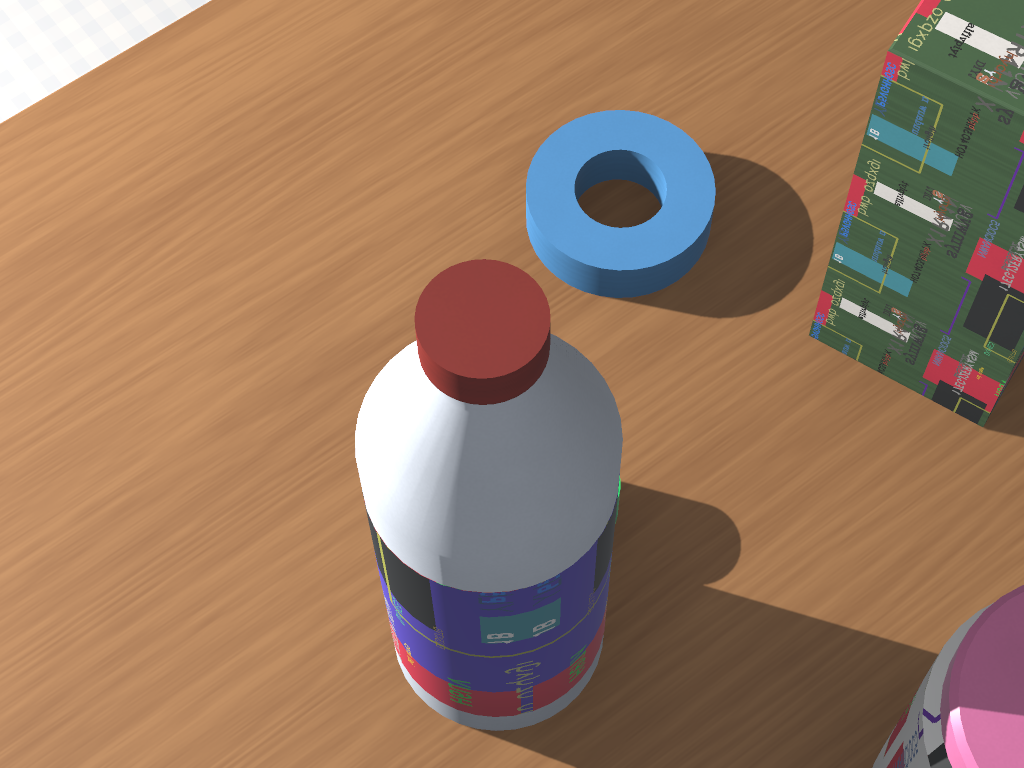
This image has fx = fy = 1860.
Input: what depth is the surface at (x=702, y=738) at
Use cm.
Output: about 57.6 centimetres
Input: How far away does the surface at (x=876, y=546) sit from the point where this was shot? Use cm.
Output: about 60.4 centimetres
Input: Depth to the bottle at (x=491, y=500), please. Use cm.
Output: about 43.9 centimetres
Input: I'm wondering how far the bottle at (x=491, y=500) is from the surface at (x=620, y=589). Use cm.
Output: about 16.9 centimetres
